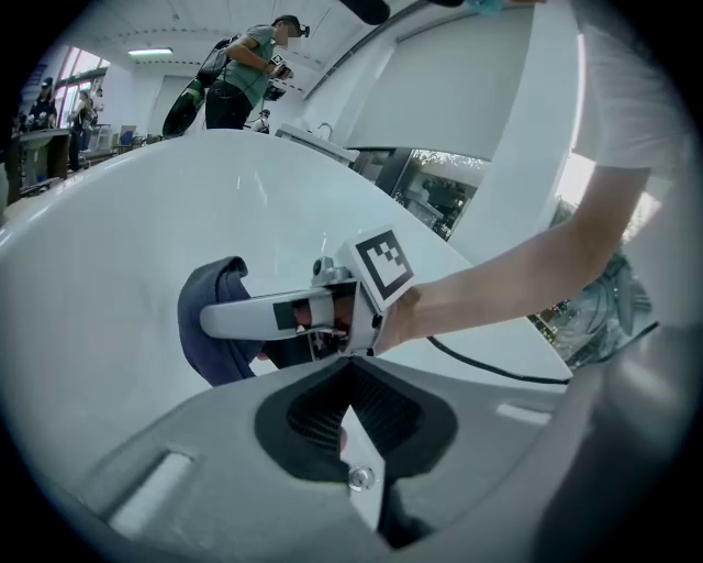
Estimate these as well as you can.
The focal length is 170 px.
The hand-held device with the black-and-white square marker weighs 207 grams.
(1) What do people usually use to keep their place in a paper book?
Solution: A bookmark
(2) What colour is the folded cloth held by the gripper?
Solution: The folded cloth is dark blue.
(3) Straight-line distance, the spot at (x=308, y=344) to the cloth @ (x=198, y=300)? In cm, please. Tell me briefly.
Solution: Somewhere around 10.1 cm.
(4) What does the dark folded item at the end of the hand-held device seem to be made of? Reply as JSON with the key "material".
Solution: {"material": "fabric"}
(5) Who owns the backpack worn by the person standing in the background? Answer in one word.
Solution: Unknown
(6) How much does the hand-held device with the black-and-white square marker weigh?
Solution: It weighs 207 grams.
